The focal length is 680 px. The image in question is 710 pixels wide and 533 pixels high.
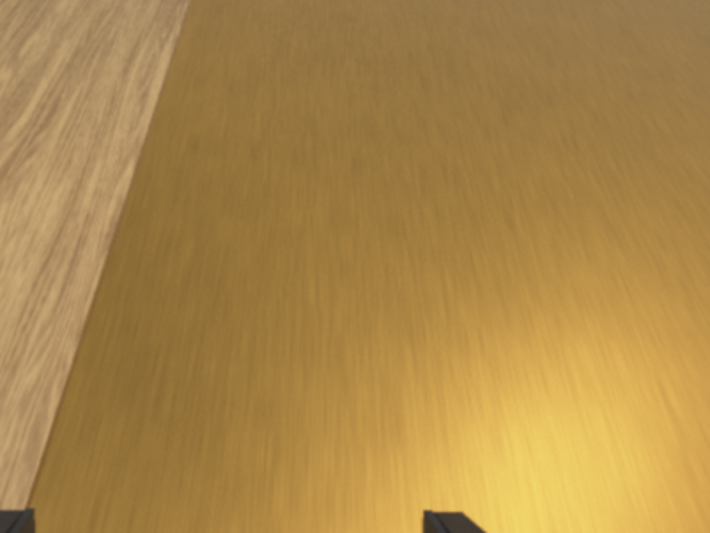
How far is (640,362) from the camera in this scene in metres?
0.26

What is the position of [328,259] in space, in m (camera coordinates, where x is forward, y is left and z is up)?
(0.269, 0.012, 0.003)

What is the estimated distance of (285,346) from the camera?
0.23 meters

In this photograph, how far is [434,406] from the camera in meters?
0.23

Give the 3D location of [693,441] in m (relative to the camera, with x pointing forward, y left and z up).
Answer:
(0.242, -0.106, -0.057)

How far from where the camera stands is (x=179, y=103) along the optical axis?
32.9 centimetres

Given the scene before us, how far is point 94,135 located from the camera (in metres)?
1.46

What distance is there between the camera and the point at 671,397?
10.03 inches

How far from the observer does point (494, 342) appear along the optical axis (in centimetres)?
25.6

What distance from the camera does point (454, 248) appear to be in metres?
0.29

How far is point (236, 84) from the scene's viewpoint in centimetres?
35.2
